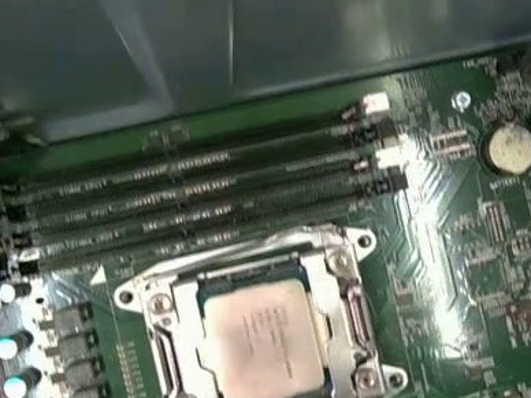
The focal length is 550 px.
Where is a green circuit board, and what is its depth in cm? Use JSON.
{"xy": [479, 245], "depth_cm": 21.8}
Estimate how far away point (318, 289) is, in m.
0.205
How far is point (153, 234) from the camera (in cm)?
20.7
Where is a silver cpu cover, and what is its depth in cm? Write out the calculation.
Position in the image: (260, 327)
Opposite edges: (156, 366), (367, 317)
Apparent size = √((367 − 156)² + (366 − 317)²) = 217 px
Physical size ≈ 8.1 cm
Depth = focal length × physical size / apparent size = 550 × 8.1 / 217 = 20.5 cm
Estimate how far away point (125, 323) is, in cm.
20.6
